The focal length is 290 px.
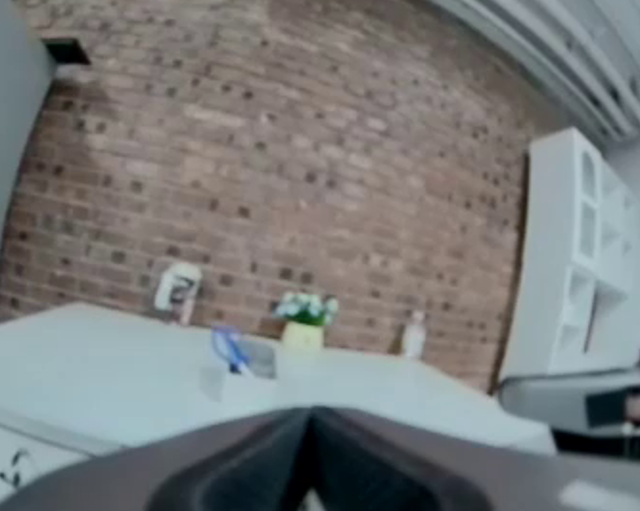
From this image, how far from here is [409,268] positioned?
111.1 cm

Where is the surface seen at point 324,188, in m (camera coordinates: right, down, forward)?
(0.018, -0.237, 1.002)

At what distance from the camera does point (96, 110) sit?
0.753 m

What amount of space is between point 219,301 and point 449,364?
3.299 feet

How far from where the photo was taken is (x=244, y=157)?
914 millimetres

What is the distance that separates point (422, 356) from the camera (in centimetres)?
113.3

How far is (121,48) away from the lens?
0.770 metres

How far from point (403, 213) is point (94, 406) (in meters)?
1.087

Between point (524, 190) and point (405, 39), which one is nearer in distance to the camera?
point (405, 39)

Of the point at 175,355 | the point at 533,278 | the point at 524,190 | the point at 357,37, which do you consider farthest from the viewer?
the point at 524,190

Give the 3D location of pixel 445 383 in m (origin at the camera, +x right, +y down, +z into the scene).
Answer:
(0.369, 0.372, 0.766)

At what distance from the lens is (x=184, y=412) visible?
366mm

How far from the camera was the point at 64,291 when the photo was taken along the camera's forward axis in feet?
2.361

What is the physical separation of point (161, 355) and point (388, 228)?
86.0 cm

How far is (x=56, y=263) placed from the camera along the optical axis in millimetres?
713

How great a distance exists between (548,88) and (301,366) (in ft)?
7.597

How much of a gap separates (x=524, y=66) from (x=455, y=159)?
108.7cm

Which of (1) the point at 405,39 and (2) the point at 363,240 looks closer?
(2) the point at 363,240

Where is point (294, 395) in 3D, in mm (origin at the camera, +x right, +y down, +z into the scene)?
(-48, 272, 523)

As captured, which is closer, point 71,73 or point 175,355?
point 175,355

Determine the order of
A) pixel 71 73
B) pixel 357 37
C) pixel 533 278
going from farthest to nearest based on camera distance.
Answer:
pixel 533 278 → pixel 357 37 → pixel 71 73

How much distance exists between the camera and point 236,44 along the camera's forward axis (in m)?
0.903

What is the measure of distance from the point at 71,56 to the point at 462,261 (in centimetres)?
165.0
